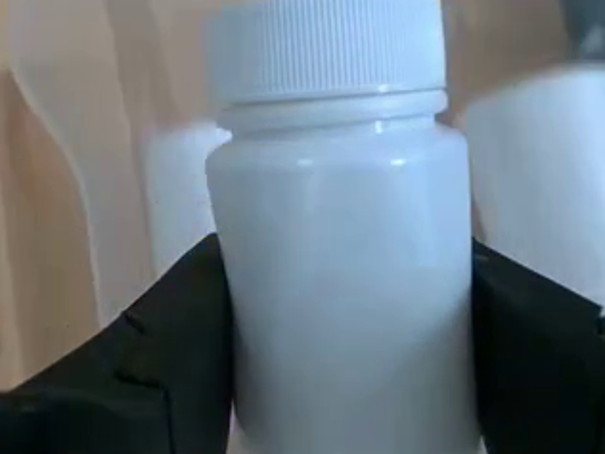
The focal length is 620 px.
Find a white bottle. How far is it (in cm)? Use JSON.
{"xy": [336, 173], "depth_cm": 7.6}
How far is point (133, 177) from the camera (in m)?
0.19
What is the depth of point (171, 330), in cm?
7.0
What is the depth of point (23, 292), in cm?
18.8
